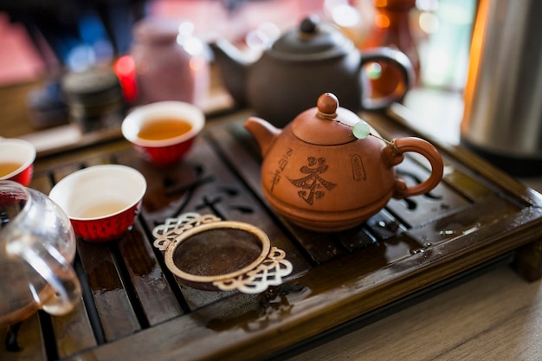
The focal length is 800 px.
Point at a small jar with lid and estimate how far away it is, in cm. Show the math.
Position in the image: (170, 61)
Edge pixels: (147, 18), (191, 103)
Size in the image = √((191 − 147)² + (103 − 18)²) = 96 px
Real size ≈ 8.9 cm
Distance = focal length × real size / size in the image = 800 × 8.9 / 96 = 74.2 cm
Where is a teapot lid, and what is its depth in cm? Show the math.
Position in the image: (312, 41)
Edge pixels: (271, 46), (349, 39)
Size in the image = √((349 − 271)² + (46 − 39)²) = 78 px
Real size ≈ 6.3 cm
Distance = focal length × real size / size in the image = 800 × 6.3 / 78 = 64.6 cm
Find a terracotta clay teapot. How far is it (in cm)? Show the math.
Position in the image: (308, 73)
Edge pixels: (222, 74), (412, 69)
Size in the image = √((412 − 222)² + (74 − 69)²) = 190 px
Real size ≈ 15.4 cm
Distance = focal length × real size / size in the image = 800 × 15.4 / 190 = 64.8 cm
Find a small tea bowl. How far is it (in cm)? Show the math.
Position in the image: (100, 200)
Edge pixels: (60, 206), (144, 193)
Size in the image = √((144 − 60)² + (206 − 193)²) = 85 px
Real size ≈ 6.3 cm
Distance = focal length × real size / size in the image = 800 × 6.3 / 85 = 59.3 cm
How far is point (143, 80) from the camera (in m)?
0.75
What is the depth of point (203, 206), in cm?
60.2
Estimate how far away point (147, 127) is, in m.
0.68
